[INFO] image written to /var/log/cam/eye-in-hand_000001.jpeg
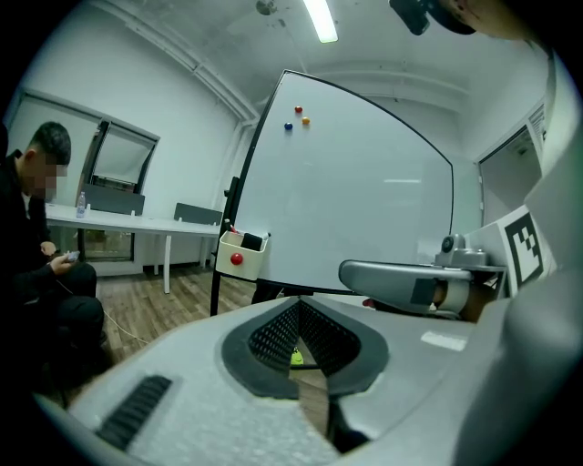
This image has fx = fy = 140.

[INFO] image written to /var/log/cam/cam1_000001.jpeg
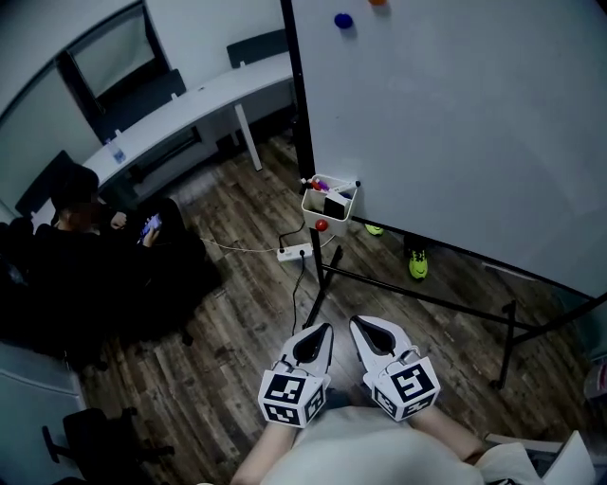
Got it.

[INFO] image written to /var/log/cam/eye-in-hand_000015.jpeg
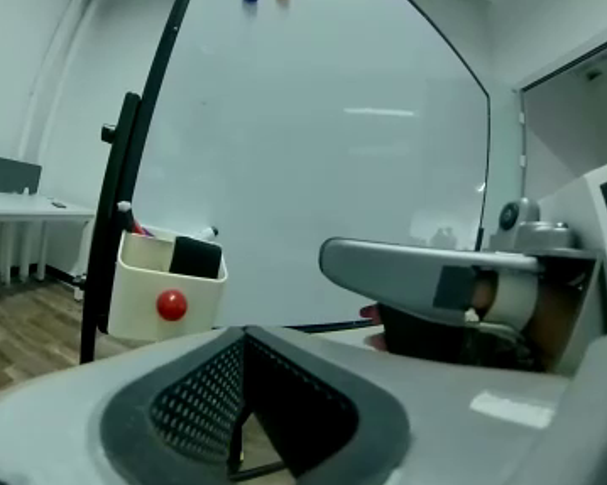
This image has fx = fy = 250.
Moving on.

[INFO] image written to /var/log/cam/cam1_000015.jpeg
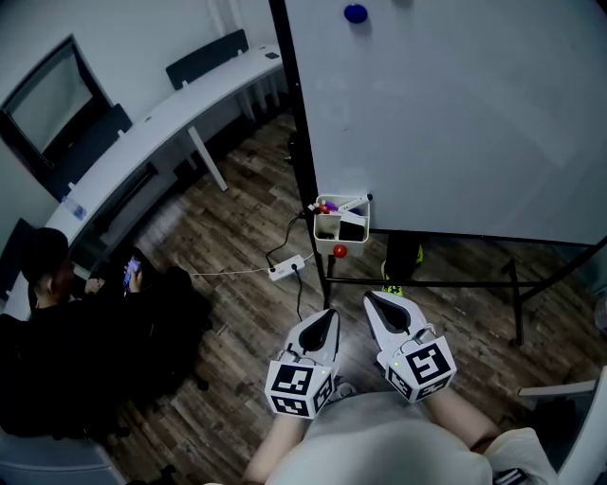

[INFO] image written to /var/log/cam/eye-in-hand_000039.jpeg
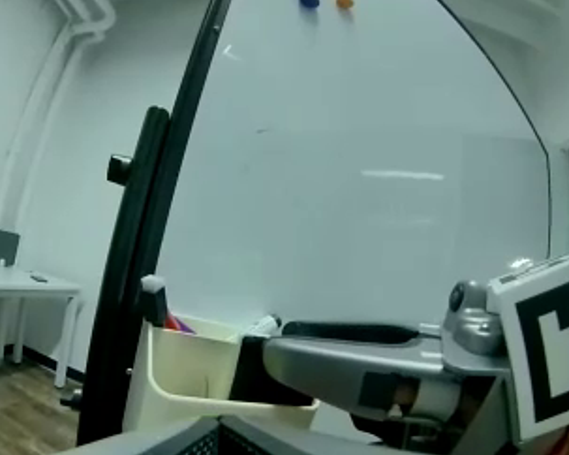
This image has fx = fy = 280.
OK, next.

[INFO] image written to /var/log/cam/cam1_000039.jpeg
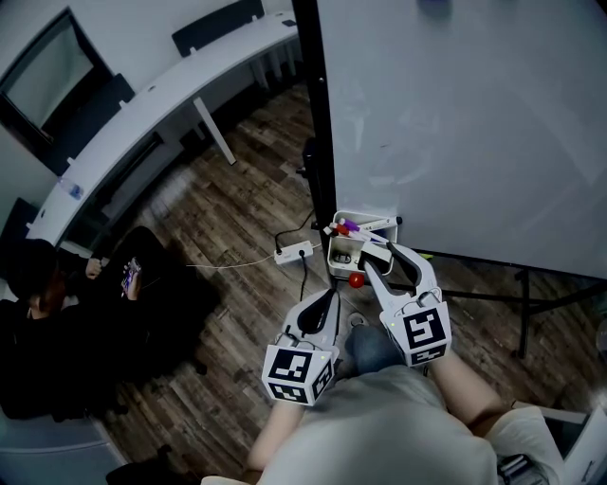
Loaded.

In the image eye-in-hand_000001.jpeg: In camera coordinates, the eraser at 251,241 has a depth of 13.7 inches.
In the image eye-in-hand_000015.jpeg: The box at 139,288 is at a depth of 8.3 inches.
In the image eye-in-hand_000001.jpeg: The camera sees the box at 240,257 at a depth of 12.6 inches.
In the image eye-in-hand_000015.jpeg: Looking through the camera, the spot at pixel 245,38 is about 12.2 inches away.
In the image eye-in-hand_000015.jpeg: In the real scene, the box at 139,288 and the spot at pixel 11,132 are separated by 88.6 inches, point to point.
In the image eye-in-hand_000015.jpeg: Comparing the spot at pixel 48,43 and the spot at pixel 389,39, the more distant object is the spot at pixel 48,43.
